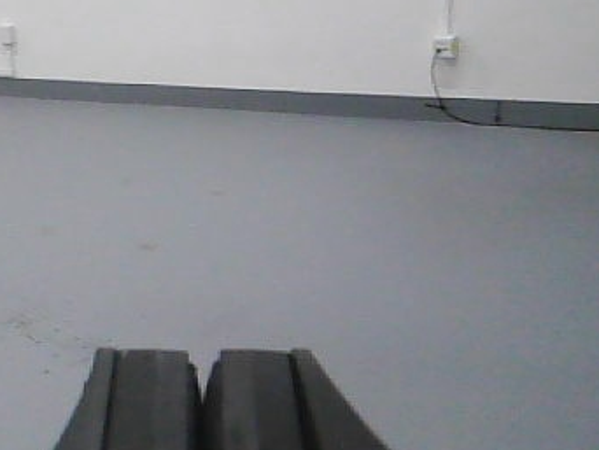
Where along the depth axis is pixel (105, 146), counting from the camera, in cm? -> ~327.1 centimetres
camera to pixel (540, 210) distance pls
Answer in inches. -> ~101.4 inches
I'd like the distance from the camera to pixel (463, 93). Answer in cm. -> ~338.1 centimetres
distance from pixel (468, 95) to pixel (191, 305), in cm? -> ~171.7 centimetres
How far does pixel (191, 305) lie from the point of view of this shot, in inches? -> ~81.8 inches
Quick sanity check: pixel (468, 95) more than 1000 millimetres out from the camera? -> Yes
